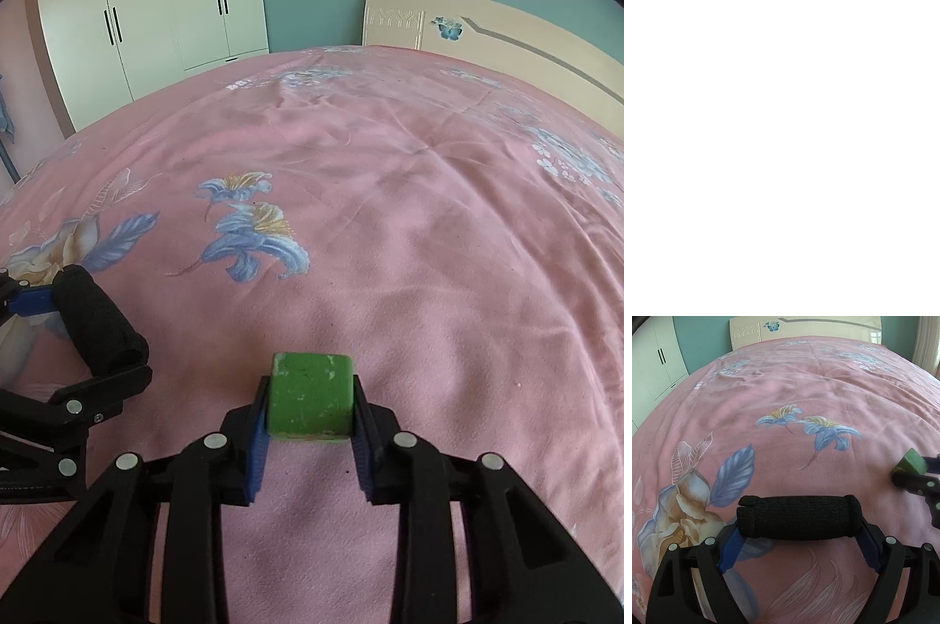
Comparing the black foam roll at pixel 799,517 with the pink floral bedspread at pixel 824,387, the object at greater depth is the pink floral bedspread.
Between point 774,454 and the cube at pixel 911,464, the one that lies farther from the camera is point 774,454.
Of point 748,389 and point 902,488, the one in front from the camera's view is point 902,488.
The distance between the lens and point 834,378 is 0.283 meters.
